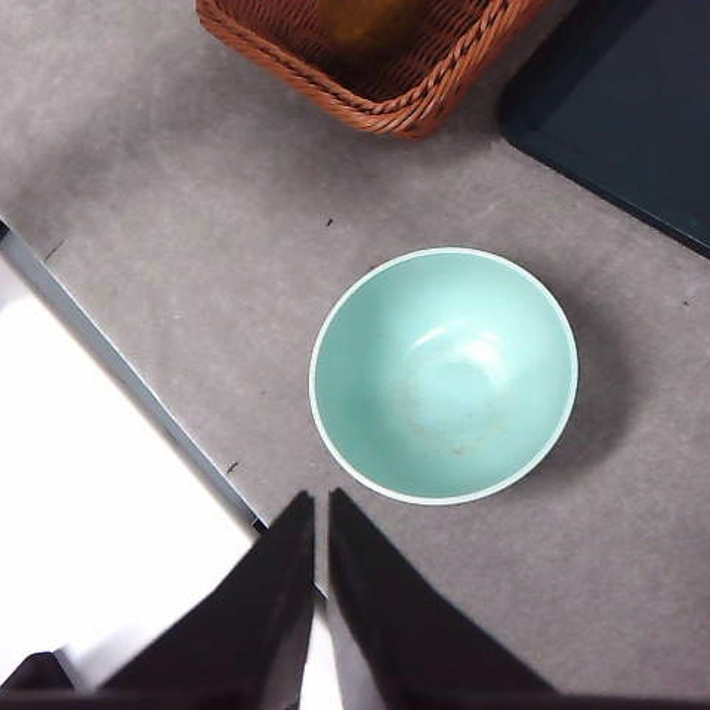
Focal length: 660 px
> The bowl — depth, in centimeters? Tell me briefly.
In camera coordinates, the bowl has a depth of 35 cm.
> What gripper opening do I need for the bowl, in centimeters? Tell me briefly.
The breadth of the bowl is about 12 cm.
